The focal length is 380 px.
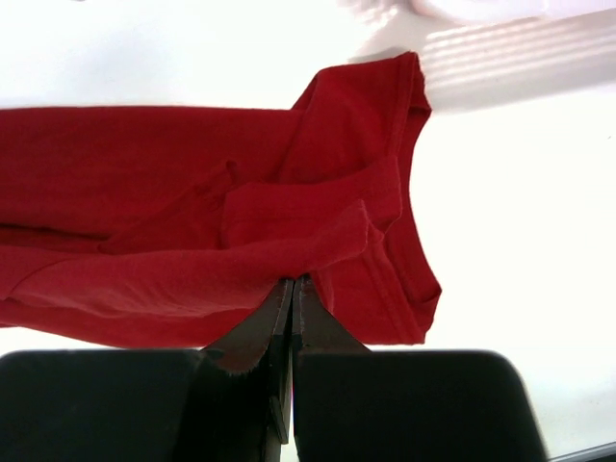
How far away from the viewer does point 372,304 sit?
284 mm

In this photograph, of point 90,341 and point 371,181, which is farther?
point 90,341

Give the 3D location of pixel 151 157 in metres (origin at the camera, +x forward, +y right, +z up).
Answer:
(0.276, -0.116, 0.056)

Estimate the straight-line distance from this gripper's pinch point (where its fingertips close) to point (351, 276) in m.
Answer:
0.133

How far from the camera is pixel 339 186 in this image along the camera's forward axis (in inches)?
10.25

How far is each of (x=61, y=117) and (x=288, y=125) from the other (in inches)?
6.42

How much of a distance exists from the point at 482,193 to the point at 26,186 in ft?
1.120

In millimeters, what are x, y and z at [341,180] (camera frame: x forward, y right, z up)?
(261, 21, 36)

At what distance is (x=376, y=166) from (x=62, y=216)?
23.2 centimetres

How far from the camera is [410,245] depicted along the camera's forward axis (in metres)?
0.277

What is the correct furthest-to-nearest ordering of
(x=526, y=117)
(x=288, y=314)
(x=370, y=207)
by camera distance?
1. (x=526, y=117)
2. (x=370, y=207)
3. (x=288, y=314)

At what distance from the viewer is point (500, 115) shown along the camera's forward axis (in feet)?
0.915

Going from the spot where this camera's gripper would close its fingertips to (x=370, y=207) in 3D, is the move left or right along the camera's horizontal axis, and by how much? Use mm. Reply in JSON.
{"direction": "right", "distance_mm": 45}

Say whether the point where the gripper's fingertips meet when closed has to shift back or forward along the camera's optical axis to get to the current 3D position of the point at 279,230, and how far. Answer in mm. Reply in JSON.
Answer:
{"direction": "forward", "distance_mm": 119}

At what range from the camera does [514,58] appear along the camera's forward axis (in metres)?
0.272

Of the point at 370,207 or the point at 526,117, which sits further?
the point at 526,117

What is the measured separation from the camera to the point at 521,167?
11.24 inches

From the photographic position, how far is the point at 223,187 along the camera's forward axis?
0.278 meters

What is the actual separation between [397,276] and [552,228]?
132 millimetres

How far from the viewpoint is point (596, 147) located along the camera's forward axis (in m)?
0.284

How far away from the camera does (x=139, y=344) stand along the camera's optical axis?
302mm

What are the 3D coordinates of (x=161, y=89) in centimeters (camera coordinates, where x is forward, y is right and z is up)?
(27.1, -10.7, 10.3)

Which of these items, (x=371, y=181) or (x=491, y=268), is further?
(x=491, y=268)

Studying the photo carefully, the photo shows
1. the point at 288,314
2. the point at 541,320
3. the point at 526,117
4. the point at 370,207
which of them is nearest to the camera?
the point at 288,314

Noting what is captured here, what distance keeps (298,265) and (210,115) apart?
6.48 inches

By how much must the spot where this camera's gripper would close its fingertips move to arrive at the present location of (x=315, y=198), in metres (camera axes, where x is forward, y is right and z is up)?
(0.115, 0.009, 0.043)

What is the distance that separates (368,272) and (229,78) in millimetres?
171
